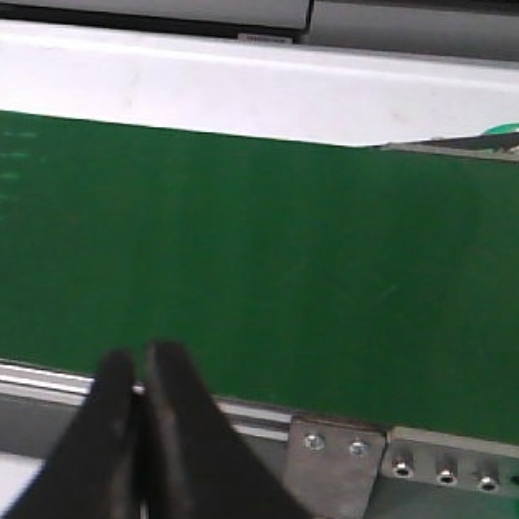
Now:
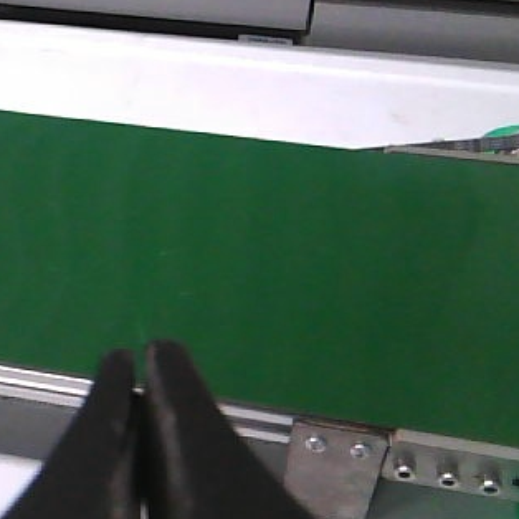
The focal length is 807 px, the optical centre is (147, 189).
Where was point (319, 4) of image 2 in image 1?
[319, 2]
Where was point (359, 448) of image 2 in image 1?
[358, 446]
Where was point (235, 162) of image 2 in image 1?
[235, 161]
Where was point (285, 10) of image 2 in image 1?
[284, 9]
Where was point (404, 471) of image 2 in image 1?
[402, 469]
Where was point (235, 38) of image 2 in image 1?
[235, 37]
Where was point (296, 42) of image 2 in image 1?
[296, 40]
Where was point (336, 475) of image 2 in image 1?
[335, 473]
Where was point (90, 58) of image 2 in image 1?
[90, 57]
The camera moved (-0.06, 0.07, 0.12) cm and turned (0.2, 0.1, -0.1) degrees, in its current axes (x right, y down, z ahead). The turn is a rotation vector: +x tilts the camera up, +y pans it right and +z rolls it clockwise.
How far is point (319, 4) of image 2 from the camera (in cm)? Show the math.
In image 1: (319, 2)
Lens distortion: small
Corrected for the turn = (319, 2) rotated by (-0.2, -0.1, 0.1) degrees = (318, 5)
Disparity in x = 318 - 319 = -1 px, too small to triangulate
Depth ≈ 52.4 cm
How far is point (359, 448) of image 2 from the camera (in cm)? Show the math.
In image 1: (358, 446)
Lens distortion: small
Corrected for the turn = (358, 446) rotated by (-0.2, -0.1, 0.1) degrees = (356, 449)
Disparity in x = 356 - 359 = -3 px, too small to triangulate
Depth ≈ 29.2 cm
